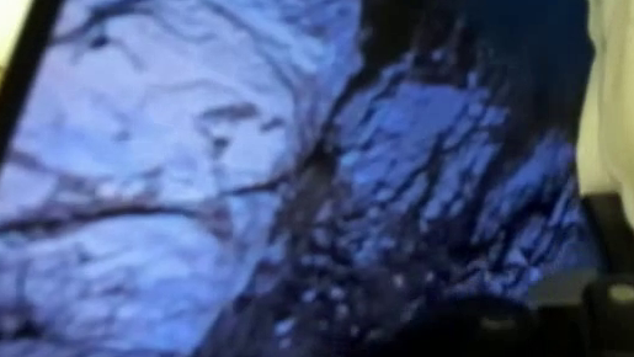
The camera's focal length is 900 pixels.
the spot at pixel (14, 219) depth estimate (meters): 0.148
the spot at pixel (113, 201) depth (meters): 0.154
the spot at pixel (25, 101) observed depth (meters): 0.146
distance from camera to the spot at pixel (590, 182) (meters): 0.158
